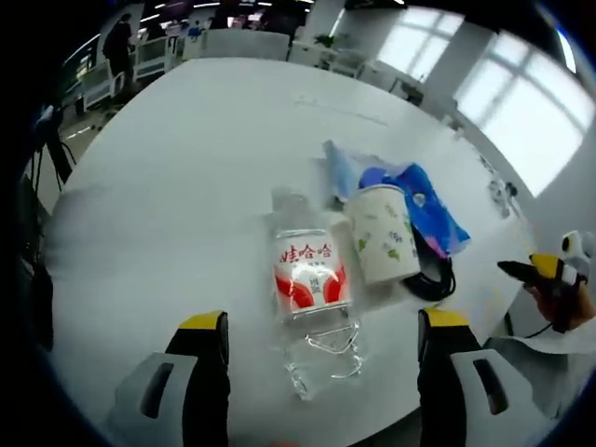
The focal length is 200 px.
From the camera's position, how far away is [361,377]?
0.136 meters

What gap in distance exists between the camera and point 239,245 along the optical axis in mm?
171

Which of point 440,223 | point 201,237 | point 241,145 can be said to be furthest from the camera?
point 241,145

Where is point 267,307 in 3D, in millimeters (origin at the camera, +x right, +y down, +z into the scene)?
(-41, 64, 150)

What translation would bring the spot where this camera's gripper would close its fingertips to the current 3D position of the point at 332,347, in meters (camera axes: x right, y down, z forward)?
(0.016, 0.050, 0.021)

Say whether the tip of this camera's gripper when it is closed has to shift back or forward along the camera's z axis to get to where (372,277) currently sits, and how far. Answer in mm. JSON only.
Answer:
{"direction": "forward", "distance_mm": 36}

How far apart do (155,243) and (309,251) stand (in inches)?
5.91

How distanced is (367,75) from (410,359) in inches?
138.56

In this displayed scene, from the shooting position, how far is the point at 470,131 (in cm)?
168.4

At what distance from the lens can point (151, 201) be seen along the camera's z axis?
15.9 cm

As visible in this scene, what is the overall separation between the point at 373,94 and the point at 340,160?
2.299 feet

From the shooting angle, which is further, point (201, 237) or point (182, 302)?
point (201, 237)

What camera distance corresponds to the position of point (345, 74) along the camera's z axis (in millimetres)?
2357

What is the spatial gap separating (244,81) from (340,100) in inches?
11.13

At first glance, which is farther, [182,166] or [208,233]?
[182,166]

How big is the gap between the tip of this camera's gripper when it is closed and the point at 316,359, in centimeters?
5.7

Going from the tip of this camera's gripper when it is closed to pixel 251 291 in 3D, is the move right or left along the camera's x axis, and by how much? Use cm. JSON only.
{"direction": "left", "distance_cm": 5.2}

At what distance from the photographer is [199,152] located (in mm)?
218

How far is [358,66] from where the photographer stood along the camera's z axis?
2.250 meters

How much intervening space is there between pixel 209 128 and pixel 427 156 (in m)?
0.527

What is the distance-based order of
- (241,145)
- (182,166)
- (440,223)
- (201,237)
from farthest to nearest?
(241,145) > (440,223) > (182,166) > (201,237)

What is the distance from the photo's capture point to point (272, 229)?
0.191 meters

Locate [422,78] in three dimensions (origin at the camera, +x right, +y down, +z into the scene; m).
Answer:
(1.696, -2.432, 2.153)

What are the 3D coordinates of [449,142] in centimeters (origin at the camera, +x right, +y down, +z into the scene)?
(64.9, -42.9, 74.4)

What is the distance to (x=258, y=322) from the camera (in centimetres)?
14.1

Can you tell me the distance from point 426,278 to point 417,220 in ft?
0.233
